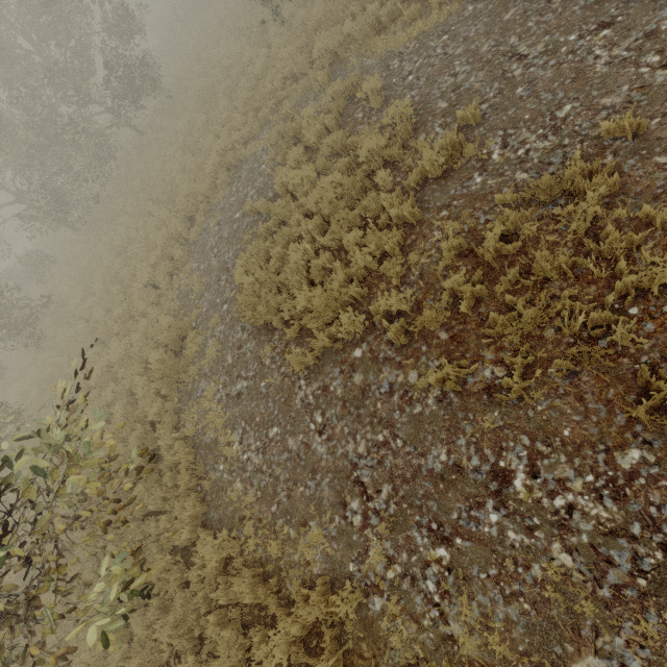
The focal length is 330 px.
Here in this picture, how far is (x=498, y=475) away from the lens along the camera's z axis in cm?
386

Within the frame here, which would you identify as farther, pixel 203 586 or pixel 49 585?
pixel 203 586

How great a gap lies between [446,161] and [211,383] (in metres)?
6.80

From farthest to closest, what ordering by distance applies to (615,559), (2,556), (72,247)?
(72,247) > (2,556) > (615,559)

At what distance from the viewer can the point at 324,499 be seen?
5.05 meters

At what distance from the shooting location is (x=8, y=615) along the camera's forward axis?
4.30m

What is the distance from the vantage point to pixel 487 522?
12.3ft

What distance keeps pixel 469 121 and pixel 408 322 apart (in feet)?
13.0

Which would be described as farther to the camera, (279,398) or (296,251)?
(296,251)

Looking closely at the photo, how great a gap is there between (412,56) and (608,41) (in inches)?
169

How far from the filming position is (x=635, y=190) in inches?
162

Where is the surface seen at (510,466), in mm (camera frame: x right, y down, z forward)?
(2030, 1527, 3832)

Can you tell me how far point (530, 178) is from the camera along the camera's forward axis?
500cm

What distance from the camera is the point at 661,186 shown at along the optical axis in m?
3.97

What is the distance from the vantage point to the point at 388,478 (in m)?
4.60

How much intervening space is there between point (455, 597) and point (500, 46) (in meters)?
9.04

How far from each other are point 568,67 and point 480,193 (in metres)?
2.40

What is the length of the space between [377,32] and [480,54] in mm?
4407

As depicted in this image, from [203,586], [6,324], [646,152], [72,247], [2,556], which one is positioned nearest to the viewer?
[2,556]

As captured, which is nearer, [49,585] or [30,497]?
[30,497]

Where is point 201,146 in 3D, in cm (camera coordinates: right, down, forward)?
(-557, -791, 1409)

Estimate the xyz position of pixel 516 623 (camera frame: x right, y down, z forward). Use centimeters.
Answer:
(182, 289, 332)

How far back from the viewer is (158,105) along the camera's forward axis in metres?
22.0
